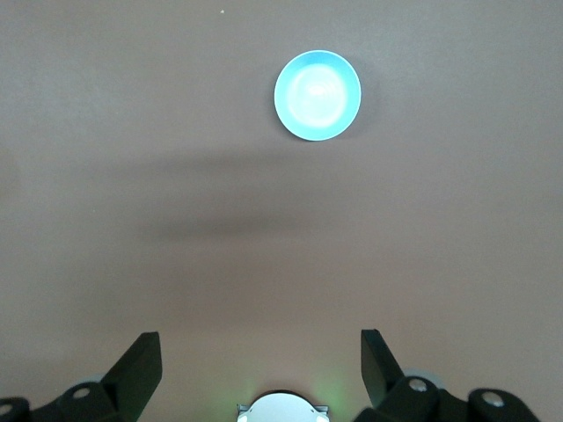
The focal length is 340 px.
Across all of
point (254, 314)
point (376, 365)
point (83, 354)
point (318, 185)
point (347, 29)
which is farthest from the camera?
point (83, 354)

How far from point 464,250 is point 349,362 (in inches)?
11.76

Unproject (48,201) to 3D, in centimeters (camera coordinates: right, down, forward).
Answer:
(-41.2, -1.9, 59.2)

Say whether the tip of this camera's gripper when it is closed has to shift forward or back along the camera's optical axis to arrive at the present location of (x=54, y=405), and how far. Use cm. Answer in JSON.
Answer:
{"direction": "back", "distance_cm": 6.4}

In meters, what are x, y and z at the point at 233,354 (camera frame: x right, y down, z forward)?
(-0.098, 0.279, 0.664)

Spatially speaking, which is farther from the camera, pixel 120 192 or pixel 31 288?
pixel 31 288

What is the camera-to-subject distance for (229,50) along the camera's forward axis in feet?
1.63

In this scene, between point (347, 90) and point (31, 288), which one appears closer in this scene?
point (347, 90)

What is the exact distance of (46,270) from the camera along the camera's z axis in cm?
63.5

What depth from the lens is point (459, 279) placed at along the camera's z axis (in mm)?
582

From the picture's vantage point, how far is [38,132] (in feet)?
1.82

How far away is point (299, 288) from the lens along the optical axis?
0.61m

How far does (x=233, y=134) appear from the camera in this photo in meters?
0.53

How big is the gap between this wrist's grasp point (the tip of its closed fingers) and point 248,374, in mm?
580

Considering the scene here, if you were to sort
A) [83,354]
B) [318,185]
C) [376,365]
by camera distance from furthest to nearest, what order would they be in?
1. [83,354]
2. [318,185]
3. [376,365]

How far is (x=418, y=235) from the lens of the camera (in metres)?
0.56

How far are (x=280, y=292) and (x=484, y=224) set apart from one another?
0.36 metres

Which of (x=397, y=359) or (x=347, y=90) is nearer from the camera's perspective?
(x=347, y=90)

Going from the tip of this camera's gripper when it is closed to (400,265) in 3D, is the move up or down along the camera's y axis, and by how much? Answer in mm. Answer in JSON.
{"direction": "down", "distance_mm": 31}

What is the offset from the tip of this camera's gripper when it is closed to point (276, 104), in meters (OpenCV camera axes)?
(0.001, -0.217, 0.331)

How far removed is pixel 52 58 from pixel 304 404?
0.75 metres

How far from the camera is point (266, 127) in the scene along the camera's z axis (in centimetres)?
52.8

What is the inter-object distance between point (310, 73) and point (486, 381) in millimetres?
648

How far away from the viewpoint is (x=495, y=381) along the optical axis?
64.1 centimetres

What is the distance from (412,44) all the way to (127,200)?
50.9 centimetres

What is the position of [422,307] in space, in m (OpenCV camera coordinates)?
(0.248, 0.169, 0.604)

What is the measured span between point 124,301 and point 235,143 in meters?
0.37
